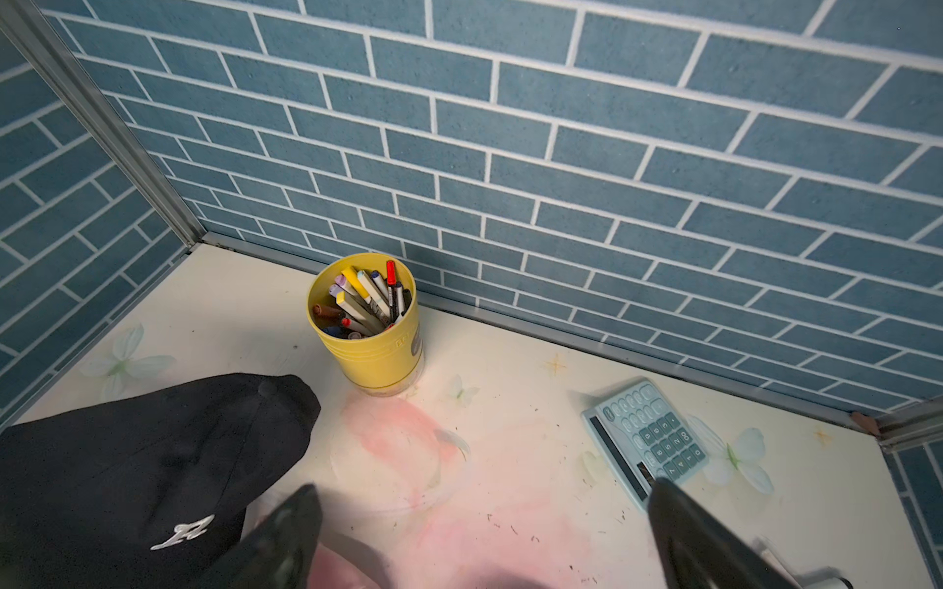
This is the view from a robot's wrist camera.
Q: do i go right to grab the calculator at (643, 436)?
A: yes
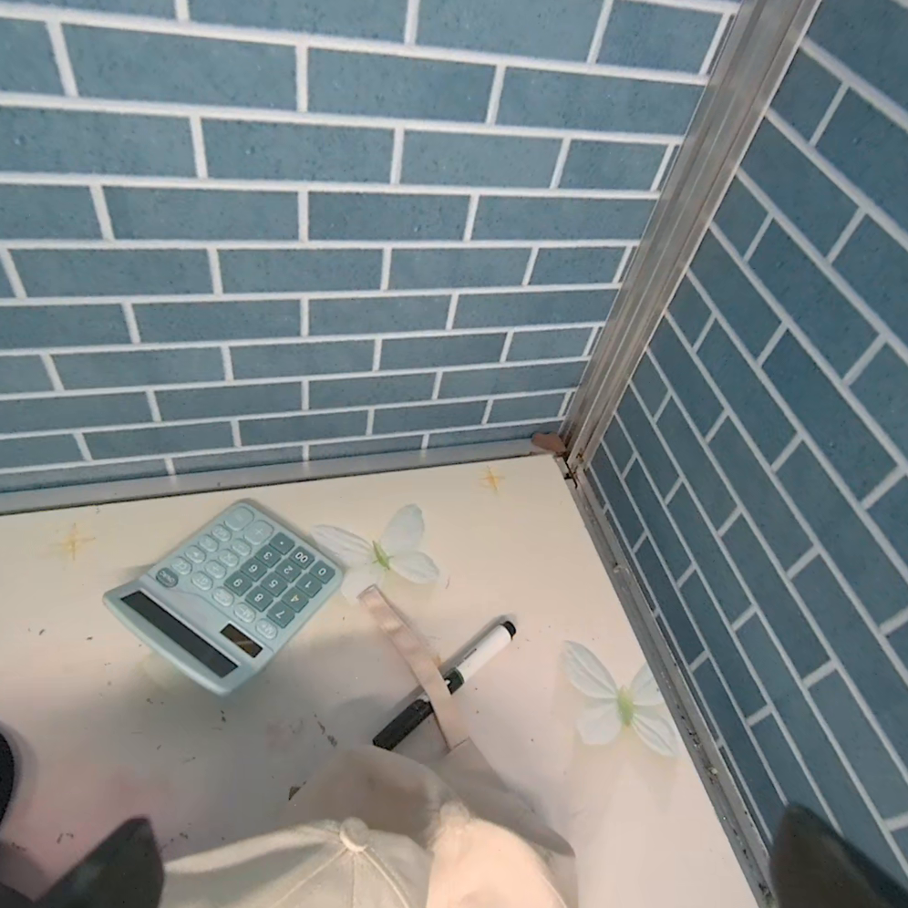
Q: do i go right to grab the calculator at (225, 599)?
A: no
